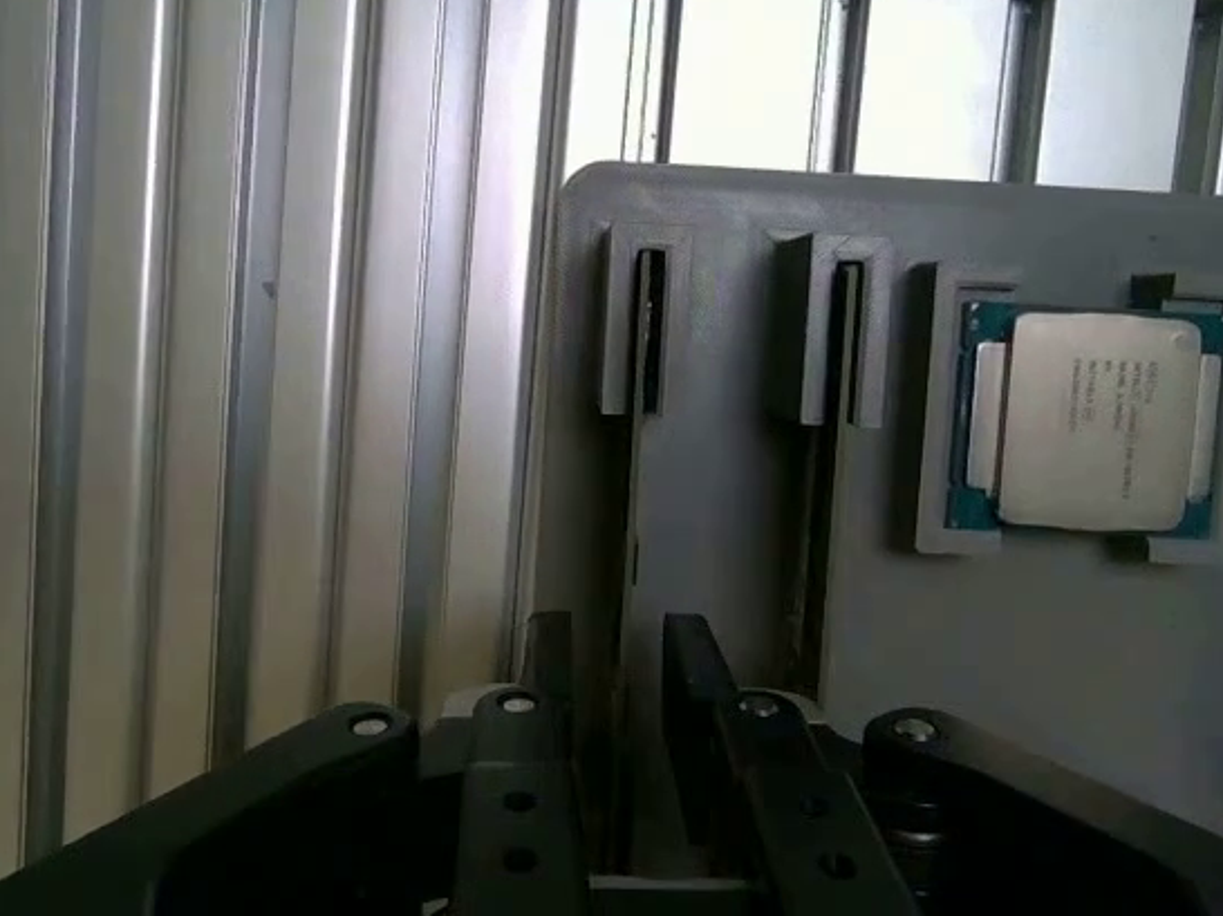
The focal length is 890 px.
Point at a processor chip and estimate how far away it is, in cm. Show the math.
Location: (1098, 424)
Edges: (1095, 528), (1107, 314)
Apparent size = √((1107 − 1095)² + (528 − 314)²) = 214 px
Physical size ≈ 4.2 cm
Distance from the camera = focal length × physical size ÷ apparent size = 890 × 4.2 ÷ 214 = 17.5 cm
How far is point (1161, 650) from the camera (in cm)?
18.6
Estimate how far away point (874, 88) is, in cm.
18.5
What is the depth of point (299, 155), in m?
0.185
